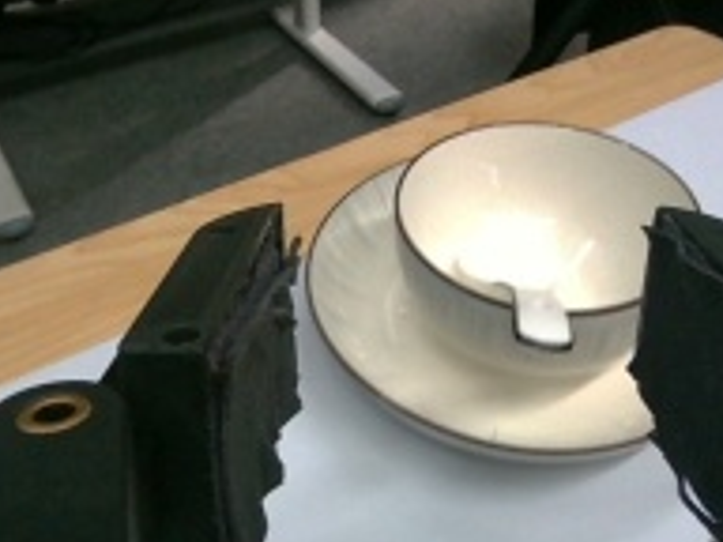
Give the depth of the spot at 408,20 relative to the camera. Give it in feet.
Answer: 6.5
What's the depth of the spot at 69,47 in this frame, in feet?
Answer: 6.2
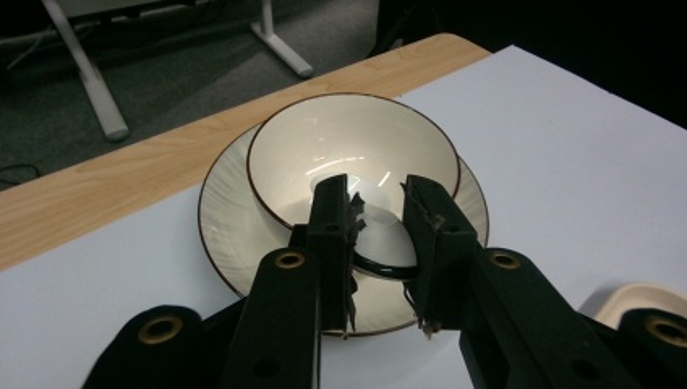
Give the depth of the spot at 196,29 relative to the camera. Give it in feet.
Answer: 5.6
What's the depth of the spot at 273,187 in this frame, in feet?
Answer: 0.7
